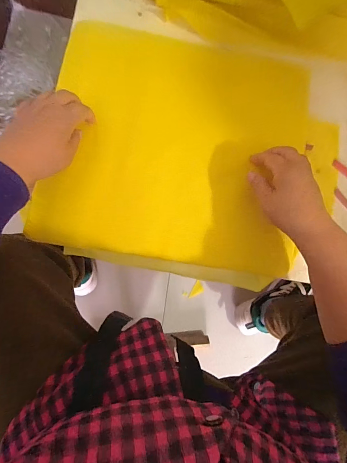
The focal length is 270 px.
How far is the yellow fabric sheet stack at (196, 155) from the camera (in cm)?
38.0
